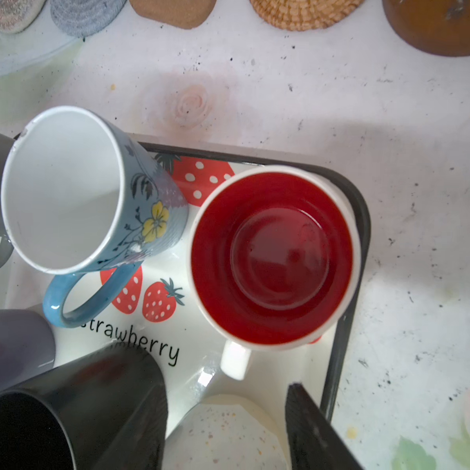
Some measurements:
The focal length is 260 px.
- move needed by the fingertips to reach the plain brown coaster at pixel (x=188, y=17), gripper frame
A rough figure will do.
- left by 3 centimetres, then up by 15 centimetres, then forward by 23 centimetres
